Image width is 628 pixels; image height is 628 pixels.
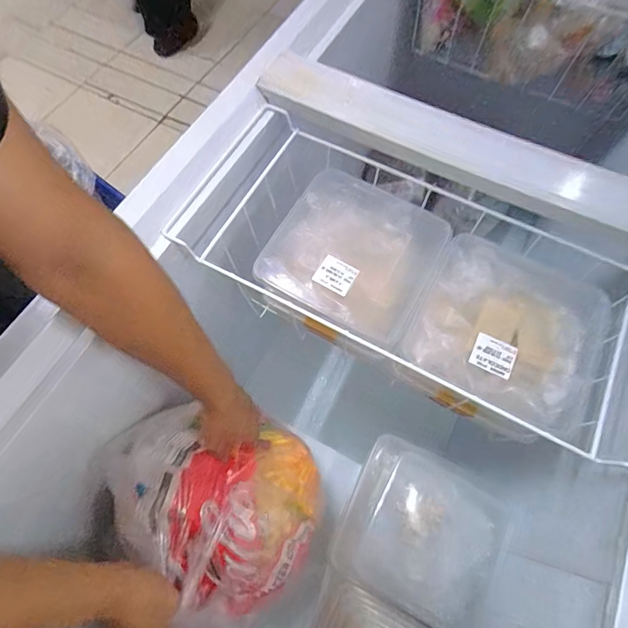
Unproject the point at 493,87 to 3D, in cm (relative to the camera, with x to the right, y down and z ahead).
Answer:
(37.5, -47.3, 83.8)

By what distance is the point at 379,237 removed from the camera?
51.3 centimetres

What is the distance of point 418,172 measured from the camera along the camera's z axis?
50.9cm

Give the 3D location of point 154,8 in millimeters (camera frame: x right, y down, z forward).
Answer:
(-630, -1208, 1584)

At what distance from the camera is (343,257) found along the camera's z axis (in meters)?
0.51

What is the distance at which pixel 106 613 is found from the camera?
0.38 metres

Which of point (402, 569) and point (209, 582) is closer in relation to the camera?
point (209, 582)

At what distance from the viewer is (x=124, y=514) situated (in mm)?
469

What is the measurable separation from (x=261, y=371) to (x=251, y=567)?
0.62m

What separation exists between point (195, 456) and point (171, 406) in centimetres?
7.3

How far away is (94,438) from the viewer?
481 mm

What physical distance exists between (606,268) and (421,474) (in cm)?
35.2

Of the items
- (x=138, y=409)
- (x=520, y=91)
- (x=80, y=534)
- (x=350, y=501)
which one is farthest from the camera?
(x=520, y=91)

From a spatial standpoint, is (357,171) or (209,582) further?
(357,171)

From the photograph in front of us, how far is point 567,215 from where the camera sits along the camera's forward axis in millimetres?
459

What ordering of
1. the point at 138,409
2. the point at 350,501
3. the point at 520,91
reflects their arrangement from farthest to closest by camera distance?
the point at 520,91, the point at 350,501, the point at 138,409

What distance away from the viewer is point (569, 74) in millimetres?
741

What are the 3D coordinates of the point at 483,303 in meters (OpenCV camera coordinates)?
(0.199, -0.013, 0.470)

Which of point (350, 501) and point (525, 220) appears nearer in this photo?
point (525, 220)

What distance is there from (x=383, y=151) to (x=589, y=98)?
1.767ft

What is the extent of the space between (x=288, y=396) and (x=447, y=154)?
734 mm

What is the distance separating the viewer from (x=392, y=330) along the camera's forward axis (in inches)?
18.38

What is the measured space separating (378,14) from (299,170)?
2.247 ft
